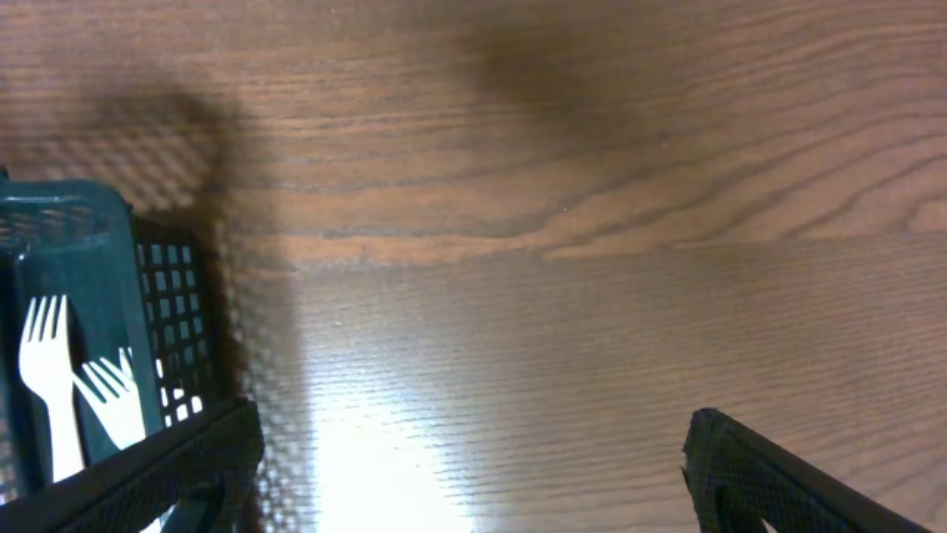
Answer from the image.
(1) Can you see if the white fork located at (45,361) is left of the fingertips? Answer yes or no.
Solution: Yes.
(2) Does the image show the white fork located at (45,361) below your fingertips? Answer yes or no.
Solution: No.
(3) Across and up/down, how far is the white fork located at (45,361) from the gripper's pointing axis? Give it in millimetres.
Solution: 226 millimetres to the left, 81 millimetres down.
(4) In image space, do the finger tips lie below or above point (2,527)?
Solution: Above.
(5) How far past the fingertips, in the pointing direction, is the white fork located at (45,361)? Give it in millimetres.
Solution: 135 millimetres.
